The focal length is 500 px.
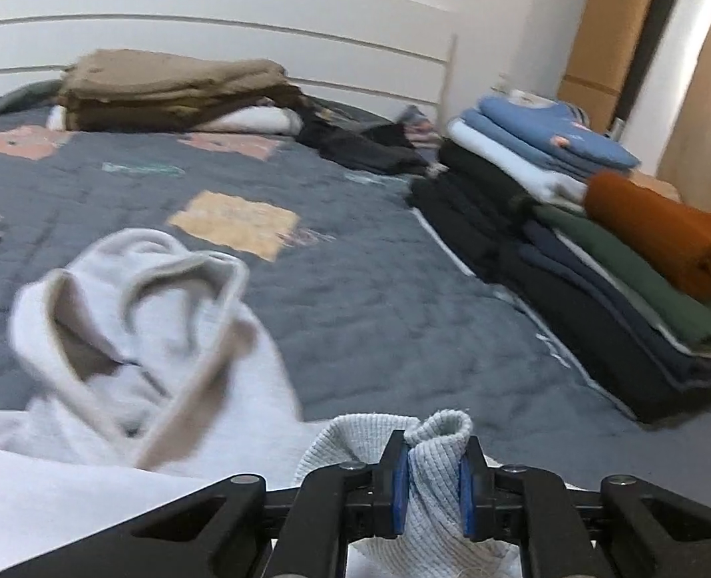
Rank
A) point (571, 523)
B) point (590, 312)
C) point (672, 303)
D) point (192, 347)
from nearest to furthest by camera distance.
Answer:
point (571, 523)
point (192, 347)
point (672, 303)
point (590, 312)

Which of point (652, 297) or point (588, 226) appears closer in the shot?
point (652, 297)

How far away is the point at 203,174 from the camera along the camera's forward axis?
0.939m

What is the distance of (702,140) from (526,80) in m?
0.802

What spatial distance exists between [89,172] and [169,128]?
1.213 feet

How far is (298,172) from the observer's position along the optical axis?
1059 millimetres

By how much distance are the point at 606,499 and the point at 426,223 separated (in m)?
0.870

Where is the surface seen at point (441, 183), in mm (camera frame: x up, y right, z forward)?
(204, 160, 934)

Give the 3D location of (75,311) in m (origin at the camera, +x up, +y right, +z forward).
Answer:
(-0.015, -0.233, 0.365)

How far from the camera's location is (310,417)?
42.1 centimetres

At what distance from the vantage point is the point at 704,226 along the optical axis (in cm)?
48.0

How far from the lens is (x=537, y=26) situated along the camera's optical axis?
1.730m

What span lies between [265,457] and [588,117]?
178.4 centimetres

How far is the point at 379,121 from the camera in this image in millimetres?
1606

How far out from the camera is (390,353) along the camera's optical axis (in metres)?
0.522

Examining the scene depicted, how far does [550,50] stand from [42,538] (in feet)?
7.154

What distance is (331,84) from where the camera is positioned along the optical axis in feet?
5.144

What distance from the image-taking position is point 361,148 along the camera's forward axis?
123.0 cm

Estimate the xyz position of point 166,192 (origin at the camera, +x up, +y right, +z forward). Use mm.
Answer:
(171, -339, 830)

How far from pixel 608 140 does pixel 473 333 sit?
42.1 cm

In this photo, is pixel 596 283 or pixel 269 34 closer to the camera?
pixel 596 283

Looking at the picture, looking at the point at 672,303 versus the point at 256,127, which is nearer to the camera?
the point at 672,303

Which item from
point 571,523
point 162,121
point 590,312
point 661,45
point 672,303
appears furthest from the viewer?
point 661,45
